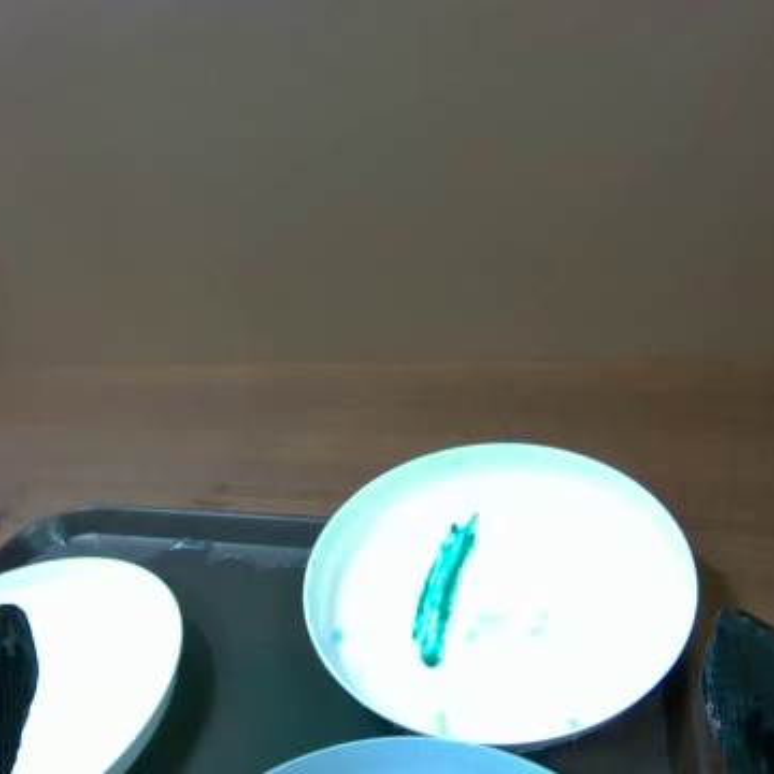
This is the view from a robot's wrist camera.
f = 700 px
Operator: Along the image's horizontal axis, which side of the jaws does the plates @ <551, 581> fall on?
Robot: right
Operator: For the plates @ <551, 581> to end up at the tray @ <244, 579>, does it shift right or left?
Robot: left
